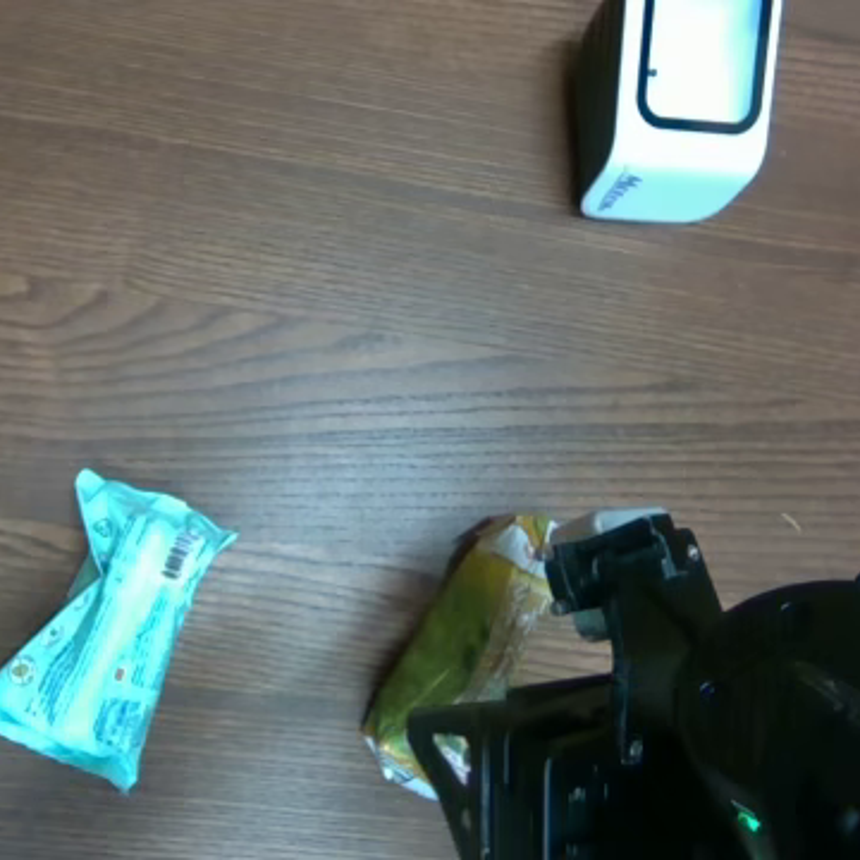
In this wrist-cam shot, is the teal packet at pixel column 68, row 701 on the left or the right side of the fingers?
(a) right
(b) left
Answer: b
In gripper-forward terms, how far away is the teal packet from the tips?
(a) 178 mm
(b) 386 mm
Answer: a
